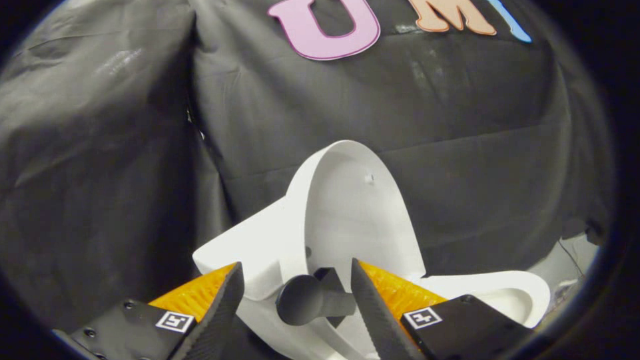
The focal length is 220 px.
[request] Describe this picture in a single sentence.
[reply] A gripper with orange and black fingers reaches toward a white object that looks like a toy or model toilet, in front of black cloth with colorful letters on it.
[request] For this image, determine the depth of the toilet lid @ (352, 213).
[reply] 0.342 meters
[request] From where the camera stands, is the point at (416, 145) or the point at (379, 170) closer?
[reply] The point at (379, 170)
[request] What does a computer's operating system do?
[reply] It manages the computer's hardware and lets other programs run on it.
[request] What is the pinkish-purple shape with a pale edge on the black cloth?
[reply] It is a cut-out letter that looks like a U.
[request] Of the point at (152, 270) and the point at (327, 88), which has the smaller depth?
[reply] The point at (152, 270)
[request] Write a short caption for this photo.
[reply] A two-fingered gripper works near a white, toilet-like object against a black cloth.
